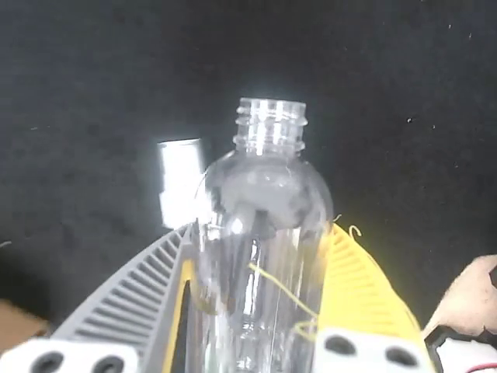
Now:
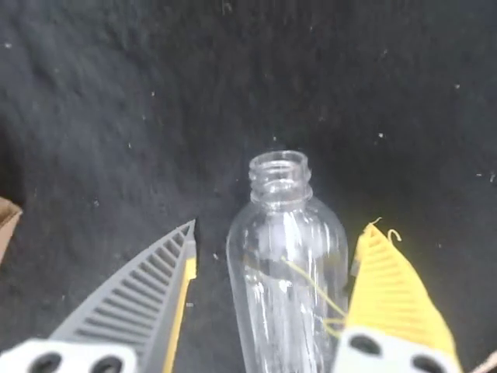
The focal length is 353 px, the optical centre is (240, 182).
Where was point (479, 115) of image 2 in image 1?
hidden
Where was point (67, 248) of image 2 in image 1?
hidden
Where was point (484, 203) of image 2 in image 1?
hidden
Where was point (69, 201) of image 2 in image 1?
hidden
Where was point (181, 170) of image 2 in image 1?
hidden
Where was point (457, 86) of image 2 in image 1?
hidden
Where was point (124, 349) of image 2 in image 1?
on the gripper
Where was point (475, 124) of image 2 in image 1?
hidden
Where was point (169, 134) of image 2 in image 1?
hidden
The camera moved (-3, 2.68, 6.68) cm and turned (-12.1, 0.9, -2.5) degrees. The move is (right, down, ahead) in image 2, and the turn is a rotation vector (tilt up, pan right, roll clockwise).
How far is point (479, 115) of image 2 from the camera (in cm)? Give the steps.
Same point in image 1: hidden, so can't triangulate
Depth: about 13.1 cm
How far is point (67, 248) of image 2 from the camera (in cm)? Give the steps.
Same point in image 1: hidden, so can't triangulate
Depth: about 15.7 cm
